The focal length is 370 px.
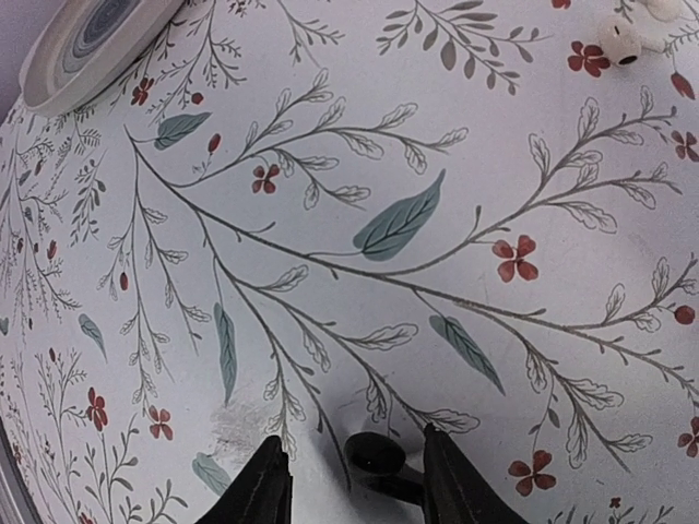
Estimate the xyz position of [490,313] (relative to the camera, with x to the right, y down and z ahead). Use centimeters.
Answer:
(3.9, 1.5, 9.7)

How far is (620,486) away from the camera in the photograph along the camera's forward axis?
0.246 feet

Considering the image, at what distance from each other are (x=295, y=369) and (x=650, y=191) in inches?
4.90

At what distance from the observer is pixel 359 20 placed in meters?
0.130

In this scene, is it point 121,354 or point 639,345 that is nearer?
point 639,345

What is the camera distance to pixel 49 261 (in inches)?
6.57

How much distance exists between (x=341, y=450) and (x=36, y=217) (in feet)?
0.765

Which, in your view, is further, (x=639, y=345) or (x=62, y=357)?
(x=62, y=357)

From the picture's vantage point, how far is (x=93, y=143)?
6.77 inches

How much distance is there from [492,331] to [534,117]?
68mm

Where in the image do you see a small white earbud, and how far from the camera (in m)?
(622,42), 0.086 m

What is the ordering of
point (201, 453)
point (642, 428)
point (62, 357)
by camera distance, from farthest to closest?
point (62, 357), point (201, 453), point (642, 428)

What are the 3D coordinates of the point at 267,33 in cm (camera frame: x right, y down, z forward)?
(-3.8, -10.2, 14.4)

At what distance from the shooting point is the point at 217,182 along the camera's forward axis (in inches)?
5.28

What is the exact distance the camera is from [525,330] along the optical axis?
94 mm

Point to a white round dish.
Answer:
(99, 45)

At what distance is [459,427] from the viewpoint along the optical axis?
0.094 meters

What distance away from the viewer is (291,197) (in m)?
0.123

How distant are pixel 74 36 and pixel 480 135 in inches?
12.44
